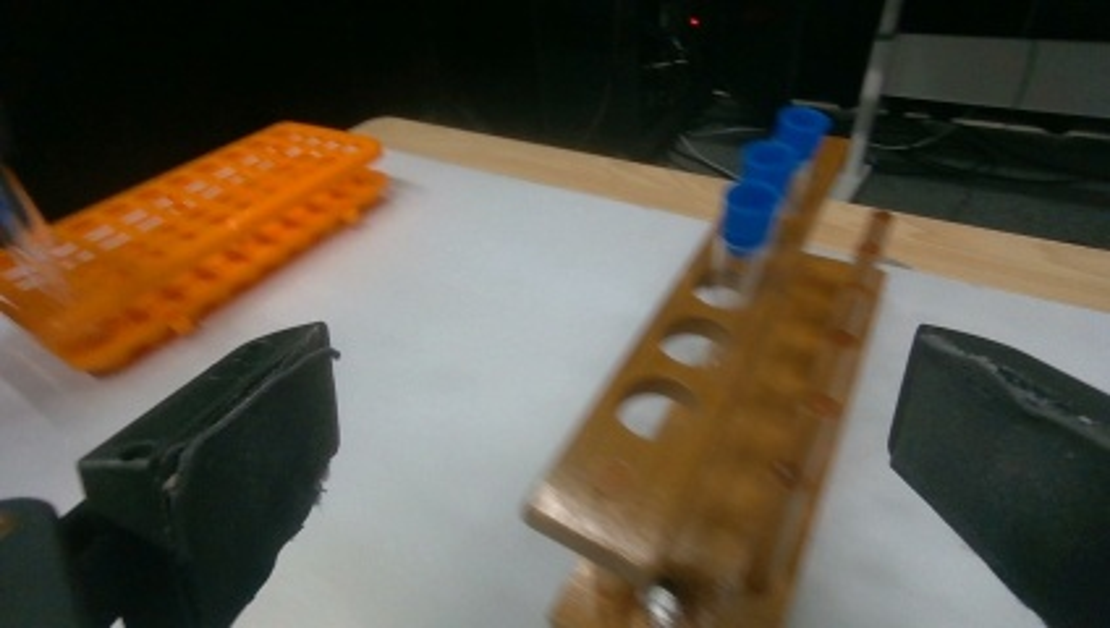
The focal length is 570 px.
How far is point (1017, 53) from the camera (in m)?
1.266
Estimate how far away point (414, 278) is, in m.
0.370
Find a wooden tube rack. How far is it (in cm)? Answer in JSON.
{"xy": [676, 493], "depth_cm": 13.9}
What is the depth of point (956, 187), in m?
1.538
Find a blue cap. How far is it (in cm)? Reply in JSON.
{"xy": [802, 124], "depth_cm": 20.7}
